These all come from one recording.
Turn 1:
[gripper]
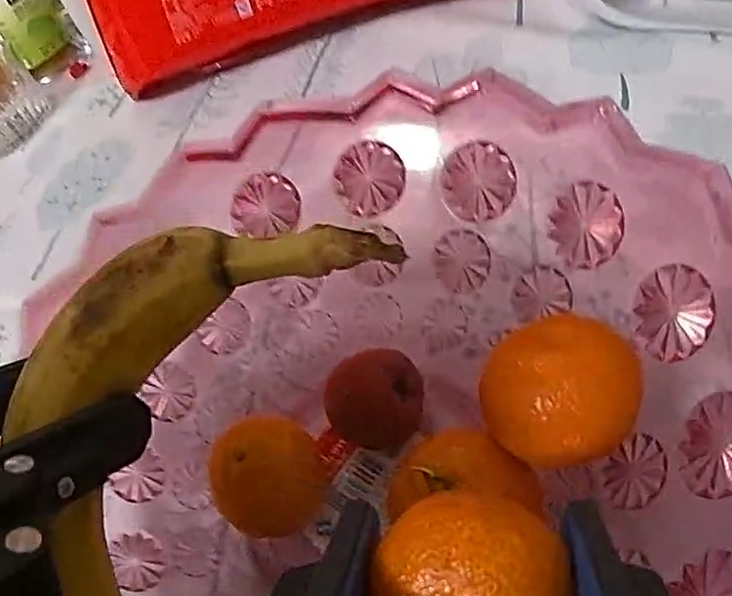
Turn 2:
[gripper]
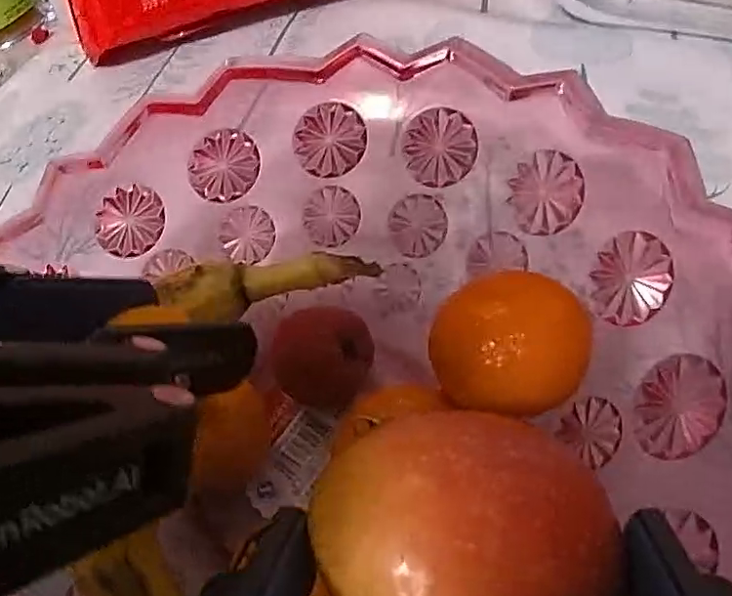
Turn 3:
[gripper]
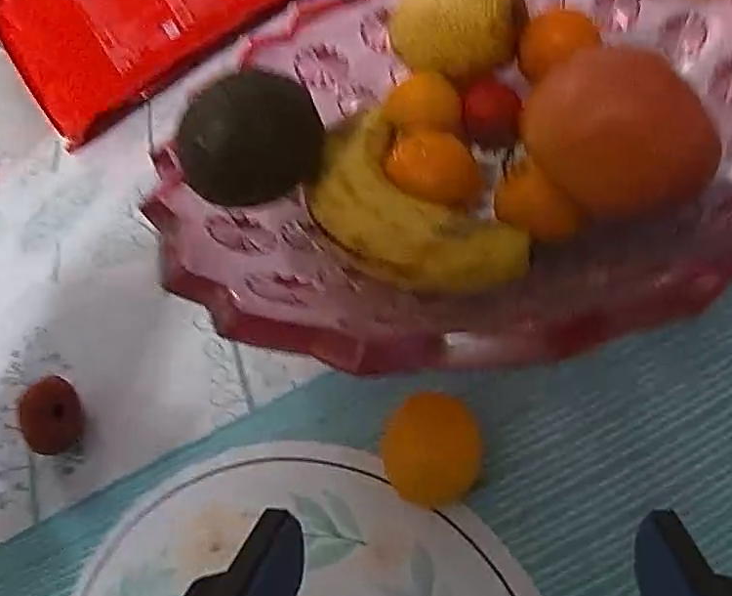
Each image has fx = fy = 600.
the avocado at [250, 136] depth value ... 207 millimetres.
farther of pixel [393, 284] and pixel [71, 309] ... Pixel [71, 309].
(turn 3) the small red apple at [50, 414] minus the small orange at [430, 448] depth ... 71 millimetres.
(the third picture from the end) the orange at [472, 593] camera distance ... 86 millimetres.
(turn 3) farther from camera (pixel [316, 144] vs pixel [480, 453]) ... Pixel [316, 144].
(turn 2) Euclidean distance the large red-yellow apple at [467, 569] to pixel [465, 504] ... 11 millimetres.
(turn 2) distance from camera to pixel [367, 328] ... 194 millimetres.
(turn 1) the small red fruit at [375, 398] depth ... 188 millimetres.
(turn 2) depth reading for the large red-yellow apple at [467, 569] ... 87 millimetres.
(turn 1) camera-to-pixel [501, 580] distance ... 87 millimetres.
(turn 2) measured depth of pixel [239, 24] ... 391 millimetres.
